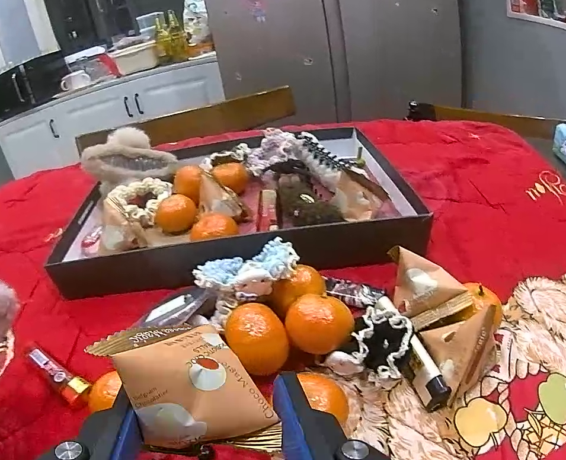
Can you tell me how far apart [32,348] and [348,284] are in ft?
0.782

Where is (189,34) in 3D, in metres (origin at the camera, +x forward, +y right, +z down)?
(1.552, -0.397, -0.967)

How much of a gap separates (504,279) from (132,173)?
37.4 centimetres

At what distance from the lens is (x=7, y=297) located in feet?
0.467

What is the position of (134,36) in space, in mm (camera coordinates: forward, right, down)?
(1684, -736, -1096)

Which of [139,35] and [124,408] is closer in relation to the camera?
[124,408]

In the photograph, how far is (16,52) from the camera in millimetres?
1609

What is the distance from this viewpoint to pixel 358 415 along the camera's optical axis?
0.176 metres

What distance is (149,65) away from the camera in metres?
1.552

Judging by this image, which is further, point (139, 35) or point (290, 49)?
point (139, 35)

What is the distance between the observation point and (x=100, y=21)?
1682mm

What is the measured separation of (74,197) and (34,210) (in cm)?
6.7

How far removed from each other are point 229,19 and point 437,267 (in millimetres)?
1150

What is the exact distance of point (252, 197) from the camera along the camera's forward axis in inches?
14.47

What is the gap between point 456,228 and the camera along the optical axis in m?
0.309

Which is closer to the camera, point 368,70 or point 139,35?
point 368,70

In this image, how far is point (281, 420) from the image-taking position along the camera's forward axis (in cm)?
9.4

